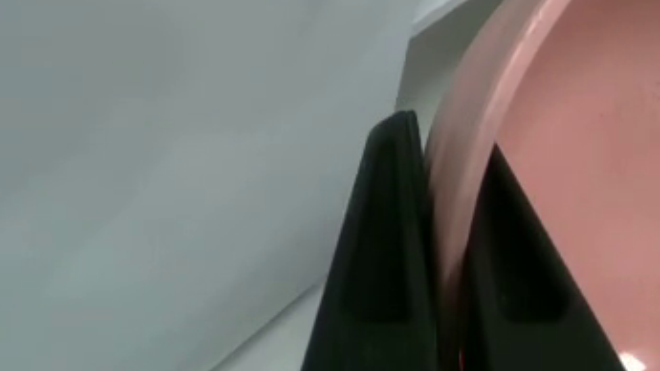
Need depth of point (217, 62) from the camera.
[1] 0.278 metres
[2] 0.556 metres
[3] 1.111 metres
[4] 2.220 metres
[1]
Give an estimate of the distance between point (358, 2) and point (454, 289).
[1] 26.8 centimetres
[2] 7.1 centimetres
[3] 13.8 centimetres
[1]
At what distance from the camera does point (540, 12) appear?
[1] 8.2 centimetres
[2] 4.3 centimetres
[1]
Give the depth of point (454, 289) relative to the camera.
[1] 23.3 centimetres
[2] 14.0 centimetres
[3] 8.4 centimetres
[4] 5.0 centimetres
[3]
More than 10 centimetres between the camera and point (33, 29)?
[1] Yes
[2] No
[1]
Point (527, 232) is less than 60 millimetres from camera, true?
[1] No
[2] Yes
[1]
